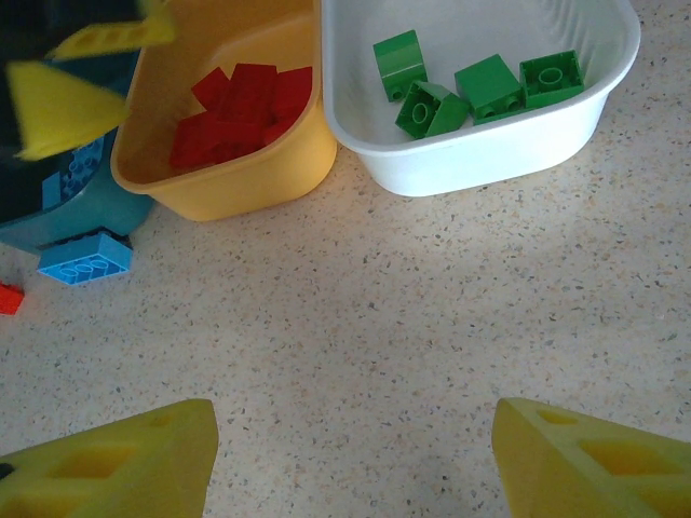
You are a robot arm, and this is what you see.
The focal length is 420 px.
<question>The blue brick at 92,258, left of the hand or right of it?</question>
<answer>left</answer>
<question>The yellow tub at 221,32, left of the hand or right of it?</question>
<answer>left</answer>
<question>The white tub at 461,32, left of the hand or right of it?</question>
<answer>right</answer>
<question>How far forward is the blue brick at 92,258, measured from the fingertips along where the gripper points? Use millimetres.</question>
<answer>225</answer>
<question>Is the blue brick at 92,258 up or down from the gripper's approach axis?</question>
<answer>down</answer>
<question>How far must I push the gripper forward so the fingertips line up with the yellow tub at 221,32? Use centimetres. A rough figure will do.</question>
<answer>41</answer>
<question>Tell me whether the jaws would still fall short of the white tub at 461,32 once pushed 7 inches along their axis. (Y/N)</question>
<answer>Y</answer>
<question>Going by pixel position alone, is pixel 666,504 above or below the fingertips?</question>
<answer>below</answer>
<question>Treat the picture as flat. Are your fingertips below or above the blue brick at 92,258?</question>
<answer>below</answer>
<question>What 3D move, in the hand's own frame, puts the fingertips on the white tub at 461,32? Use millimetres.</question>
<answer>right: 86, then up: 89, then forward: 303</answer>
